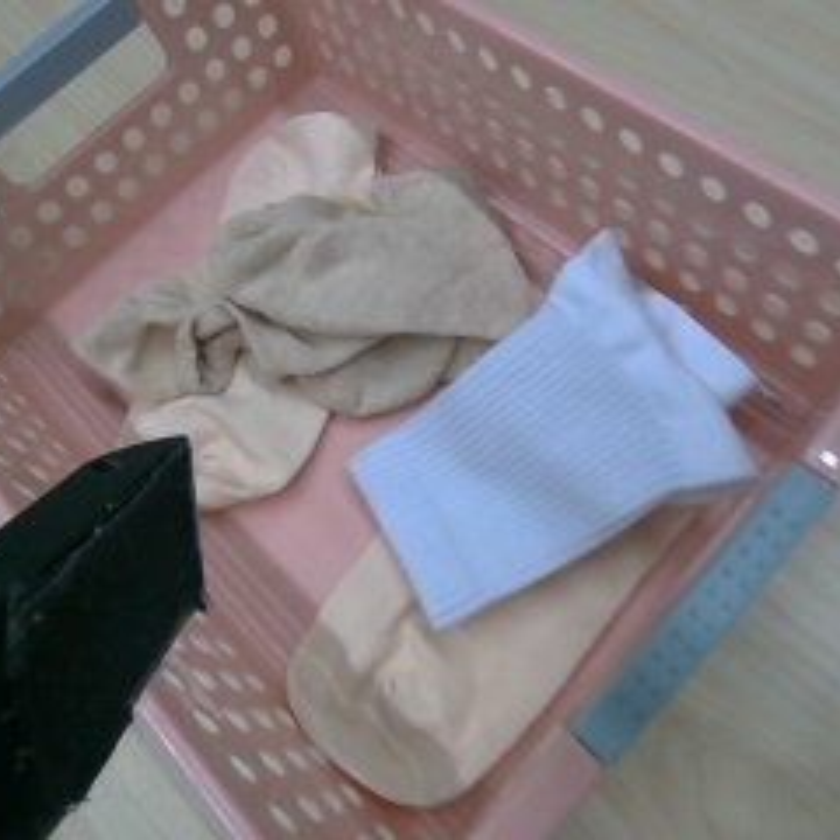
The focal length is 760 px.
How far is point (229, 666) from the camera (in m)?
0.23
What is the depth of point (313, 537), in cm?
26.9
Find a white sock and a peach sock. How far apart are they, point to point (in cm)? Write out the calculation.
White sock: at (565, 428), depth ≈ 23.6 cm
Peach sock: at (446, 684), depth ≈ 23.8 cm
Offset across the image ≈ 8.8 cm
Depth offset = 23.8 − 23.6 = 0.2 cm
Total distance = √(offset across the image² + depth offset²) = √(8.8² + 0.2²) = 8.8 cm
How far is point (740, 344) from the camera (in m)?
0.27
